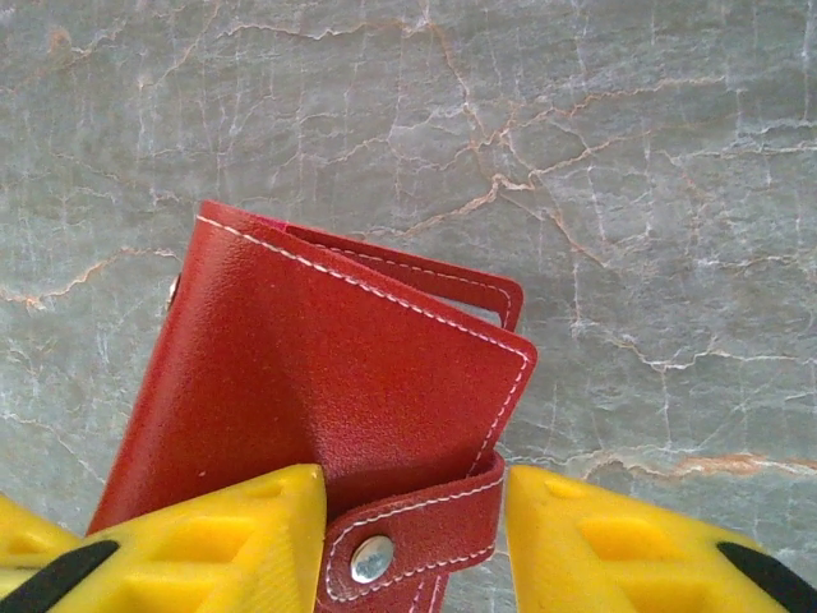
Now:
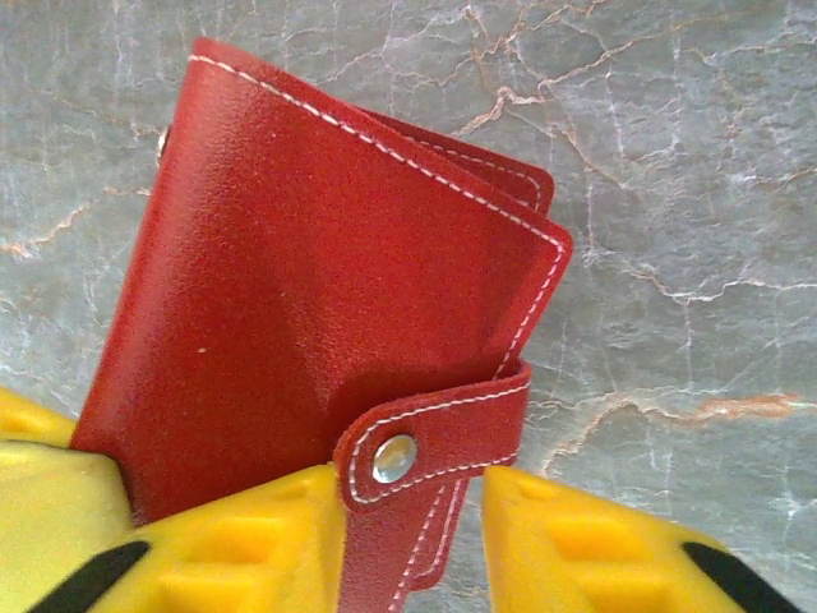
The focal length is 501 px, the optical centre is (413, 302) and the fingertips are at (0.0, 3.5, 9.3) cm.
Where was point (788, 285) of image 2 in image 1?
[750, 357]
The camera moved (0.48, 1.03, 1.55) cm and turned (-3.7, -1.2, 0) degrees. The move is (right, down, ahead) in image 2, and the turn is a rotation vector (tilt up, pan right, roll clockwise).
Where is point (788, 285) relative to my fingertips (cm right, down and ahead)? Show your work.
Match in image 1: (750, 357)
Lens distortion: small
Corrected for the turn = (750, 357) rotated by (3.7, 1.2, 0) degrees = (764, 325)
Parallax in y = 325 − 285 = 40 px
Pixels from centre = 325 − 302 = 23 px
Depth = (focal length × move down − pixels from centre × move ahead) ÷ parallax = (501 × 1.03 − 23 × 1.55) ÷ 40 = (516.03 − 35.65) ÷ 40 = 480.38 ÷ 40 = 12.0 cm
Right of the camera = (x − centre x) × depth ÷ focal length = (788 − 413) × 12.0 ÷ 501 = 9.0 cm
Down from the camera = (y − centre y) × depth ÷ focal length = (285 − 302) × 12.0 ÷ 501 = -0.4 cm
Offset = (right, down, depth) − fingertips = (9.0, -0.4, 12.0) − (0.0, 3.5, 9.3) = (9.0, -3.9, 2.7) cm
Between the fingers? no
